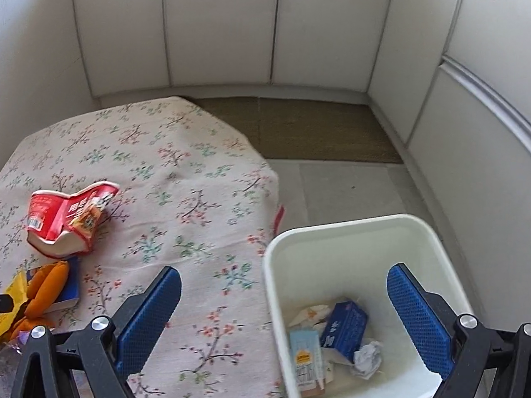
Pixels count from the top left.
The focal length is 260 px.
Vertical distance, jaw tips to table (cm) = 11.4
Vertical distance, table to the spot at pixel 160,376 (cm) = 0.0
